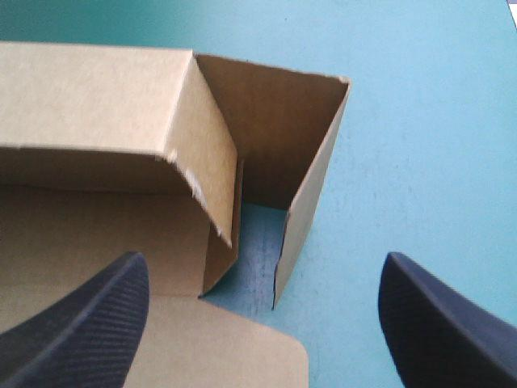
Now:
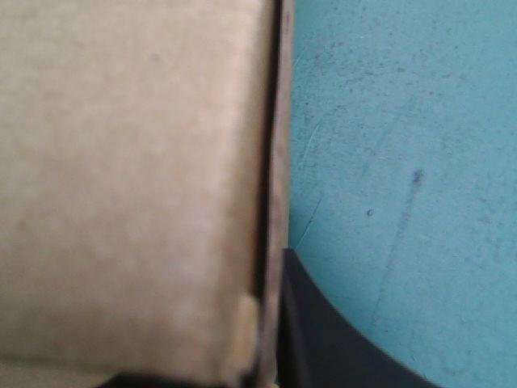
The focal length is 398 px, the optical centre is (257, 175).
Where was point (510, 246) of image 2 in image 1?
[328, 185]
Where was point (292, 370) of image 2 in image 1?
on the gripper
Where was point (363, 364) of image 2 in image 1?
on the gripper
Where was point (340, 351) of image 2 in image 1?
on the gripper
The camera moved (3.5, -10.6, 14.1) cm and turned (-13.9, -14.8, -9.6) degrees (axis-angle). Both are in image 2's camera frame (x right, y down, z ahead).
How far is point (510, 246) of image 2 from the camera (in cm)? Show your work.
Same point in image 1: (328, 185)
Lens distortion: small
With the camera's turn undone = (328, 185) rotated by (13.9, 14.8, 9.6) degrees = (450, 106)
Disparity in y = 106 - 246 = -140 px
Pixels from centre = 106 - 175 = -69 px
Depth = (focal length · move down - pixels from centre · move ahead) / disparity = (398 · (-10.6) - (-69) · 14.1) / (-140) = (-4218.8 - (-972.9)) / (-140) = -3245.9 / (-140) = 23.2 cm
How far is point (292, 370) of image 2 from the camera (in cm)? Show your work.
Same point in image 1: it moves with the camera, so can't triangulate
Depth ≈ 7.2 cm
